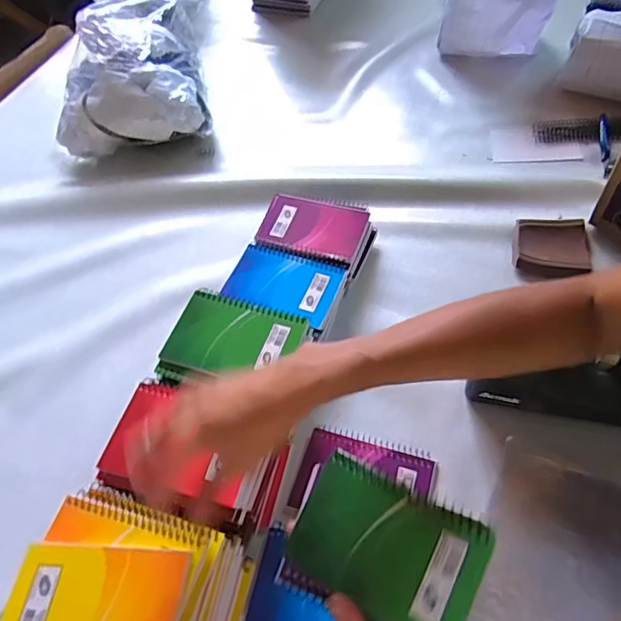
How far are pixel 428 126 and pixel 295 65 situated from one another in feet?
1.10

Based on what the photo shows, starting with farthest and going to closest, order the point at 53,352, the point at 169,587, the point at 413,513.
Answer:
the point at 53,352 > the point at 169,587 > the point at 413,513

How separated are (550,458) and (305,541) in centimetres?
27.2

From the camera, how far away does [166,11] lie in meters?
0.86

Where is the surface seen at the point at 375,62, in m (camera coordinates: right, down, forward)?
(0.120, -0.455, 0.892)

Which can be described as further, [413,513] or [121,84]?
[121,84]

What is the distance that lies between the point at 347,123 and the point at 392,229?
0.837 ft

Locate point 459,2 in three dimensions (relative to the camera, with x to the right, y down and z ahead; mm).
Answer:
(249, -515, 787)

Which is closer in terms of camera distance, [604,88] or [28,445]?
[28,445]

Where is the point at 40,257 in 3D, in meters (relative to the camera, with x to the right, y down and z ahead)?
(-0.362, -0.076, 0.749)

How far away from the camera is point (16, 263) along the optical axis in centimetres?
75.4

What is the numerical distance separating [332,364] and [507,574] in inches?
11.37

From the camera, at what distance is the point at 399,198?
710mm

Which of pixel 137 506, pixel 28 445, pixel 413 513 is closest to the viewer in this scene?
pixel 413 513

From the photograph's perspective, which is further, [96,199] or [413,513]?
[96,199]

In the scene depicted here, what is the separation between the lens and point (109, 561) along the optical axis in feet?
1.43

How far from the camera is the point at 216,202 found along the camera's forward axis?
0.76m

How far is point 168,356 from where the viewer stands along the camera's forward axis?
53.4 centimetres

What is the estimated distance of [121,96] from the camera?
775 millimetres

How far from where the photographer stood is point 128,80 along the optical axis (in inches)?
30.52

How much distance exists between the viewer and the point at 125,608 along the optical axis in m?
0.42

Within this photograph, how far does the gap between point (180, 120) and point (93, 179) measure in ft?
0.52

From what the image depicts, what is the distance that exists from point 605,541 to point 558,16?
32.35 inches
